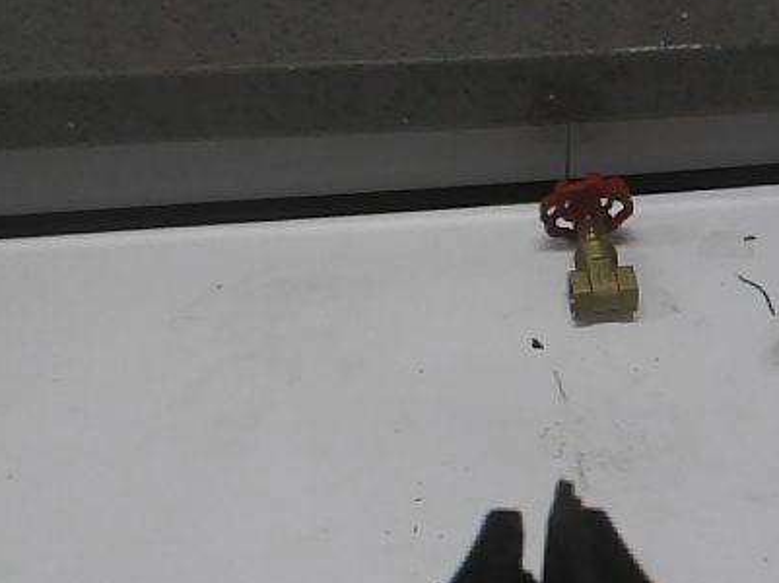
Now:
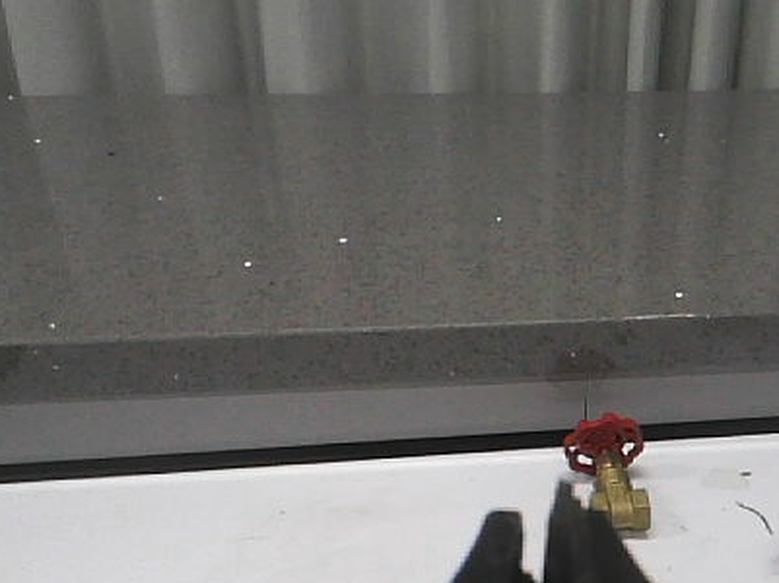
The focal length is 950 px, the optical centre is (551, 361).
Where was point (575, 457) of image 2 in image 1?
[554, 221]
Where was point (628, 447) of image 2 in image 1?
[615, 209]
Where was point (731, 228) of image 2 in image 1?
out of view
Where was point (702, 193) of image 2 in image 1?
out of view
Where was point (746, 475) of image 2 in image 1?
[751, 239]
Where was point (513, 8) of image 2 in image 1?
out of view
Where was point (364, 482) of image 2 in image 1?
[310, 248]
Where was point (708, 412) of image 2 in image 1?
[710, 161]
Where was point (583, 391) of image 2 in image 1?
[564, 138]
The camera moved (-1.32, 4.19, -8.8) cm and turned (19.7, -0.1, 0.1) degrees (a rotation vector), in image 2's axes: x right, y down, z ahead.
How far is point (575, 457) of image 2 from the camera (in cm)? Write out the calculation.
Match in image 1: (554, 221)
Lens distortion: small
Without the rotation = (554, 221) rotated by (-19.7, 0.1, -0.1) degrees = (556, 551)
Parallax in y = 551 - 457 = 94 px
Pixels from centre = 551 - 361 = 190 px
Depth = (focal length · move down - pixels from centre · move ahead) / parallax = (950 · 4.19 - 190 · (-8.8)) / 94 = (3980.5 - (-1672)) / 94 = 5652.5 / 94 = 60.1 cm
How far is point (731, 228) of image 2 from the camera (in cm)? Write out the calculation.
Match in image 1: out of view, so can't triangulate
Depth by eye ≈ 74.9 cm
